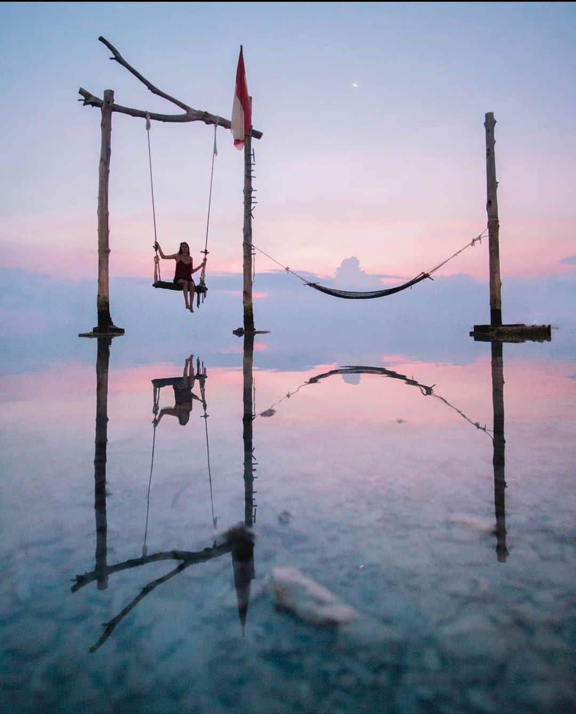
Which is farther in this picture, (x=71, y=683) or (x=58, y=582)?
(x=58, y=582)

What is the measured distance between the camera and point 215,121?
1391 centimetres

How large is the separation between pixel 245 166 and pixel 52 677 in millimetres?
15343

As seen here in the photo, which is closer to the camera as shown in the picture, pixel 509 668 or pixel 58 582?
pixel 509 668

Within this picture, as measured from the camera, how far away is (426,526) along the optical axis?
2.43 metres

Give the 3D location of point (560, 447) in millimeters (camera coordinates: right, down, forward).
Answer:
(2120, 707, 3869)

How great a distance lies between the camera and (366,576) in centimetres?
198

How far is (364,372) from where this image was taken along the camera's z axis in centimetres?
955

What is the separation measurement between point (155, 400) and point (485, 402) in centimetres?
414

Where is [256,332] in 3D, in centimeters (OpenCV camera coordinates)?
(-117, -91, 1859)

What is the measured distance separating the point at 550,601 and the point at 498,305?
13.7 meters

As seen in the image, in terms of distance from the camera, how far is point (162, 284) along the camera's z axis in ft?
39.4

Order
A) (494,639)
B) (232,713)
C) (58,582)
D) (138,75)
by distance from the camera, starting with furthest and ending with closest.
(138,75) → (58,582) → (494,639) → (232,713)

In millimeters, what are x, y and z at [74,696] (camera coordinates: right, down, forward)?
(-599, 955, 1400)

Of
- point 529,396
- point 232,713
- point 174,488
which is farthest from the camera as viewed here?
point 529,396

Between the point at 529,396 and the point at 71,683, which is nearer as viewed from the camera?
the point at 71,683

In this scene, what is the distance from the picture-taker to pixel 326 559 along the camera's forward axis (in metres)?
2.12

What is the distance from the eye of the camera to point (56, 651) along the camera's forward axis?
5.14 ft

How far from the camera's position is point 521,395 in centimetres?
643

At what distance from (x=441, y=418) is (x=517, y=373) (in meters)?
4.43

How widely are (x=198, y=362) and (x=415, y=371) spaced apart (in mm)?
5184

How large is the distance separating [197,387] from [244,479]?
15.1 ft

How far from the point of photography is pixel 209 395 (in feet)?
22.4
